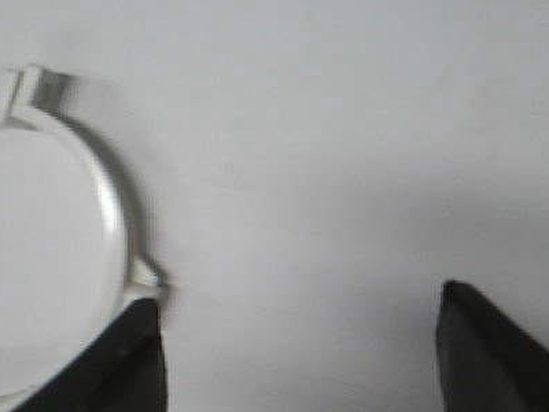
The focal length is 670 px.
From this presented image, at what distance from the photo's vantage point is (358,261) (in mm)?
256

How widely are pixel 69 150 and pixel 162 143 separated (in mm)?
37

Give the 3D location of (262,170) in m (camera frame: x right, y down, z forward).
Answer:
(-0.004, -0.014, 0.260)

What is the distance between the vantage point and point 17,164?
27.8 cm

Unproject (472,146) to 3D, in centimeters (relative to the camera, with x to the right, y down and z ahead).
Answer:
(7.4, -2.2, 25.0)

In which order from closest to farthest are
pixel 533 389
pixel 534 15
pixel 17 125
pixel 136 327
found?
pixel 533 389 → pixel 136 327 → pixel 534 15 → pixel 17 125

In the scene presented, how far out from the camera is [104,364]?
3.61 inches

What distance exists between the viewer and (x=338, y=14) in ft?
0.842

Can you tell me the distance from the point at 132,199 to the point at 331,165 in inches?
3.11

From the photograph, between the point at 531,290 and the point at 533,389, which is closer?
the point at 533,389

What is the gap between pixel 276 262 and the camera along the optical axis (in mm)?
259

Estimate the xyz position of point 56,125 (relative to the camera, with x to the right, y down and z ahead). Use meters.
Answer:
(-0.084, -0.031, 0.263)

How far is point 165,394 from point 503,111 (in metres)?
0.183

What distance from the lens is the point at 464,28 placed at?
25.0cm

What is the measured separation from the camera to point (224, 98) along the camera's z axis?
10.33 inches

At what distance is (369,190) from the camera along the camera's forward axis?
0.255m

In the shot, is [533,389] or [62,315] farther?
[62,315]

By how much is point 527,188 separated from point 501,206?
12 mm

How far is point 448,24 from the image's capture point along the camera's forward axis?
0.251 m

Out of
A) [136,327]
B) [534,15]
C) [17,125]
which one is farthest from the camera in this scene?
[17,125]

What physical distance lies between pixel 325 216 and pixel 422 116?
53 millimetres

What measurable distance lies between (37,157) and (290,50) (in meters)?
0.111

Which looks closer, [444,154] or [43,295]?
[444,154]
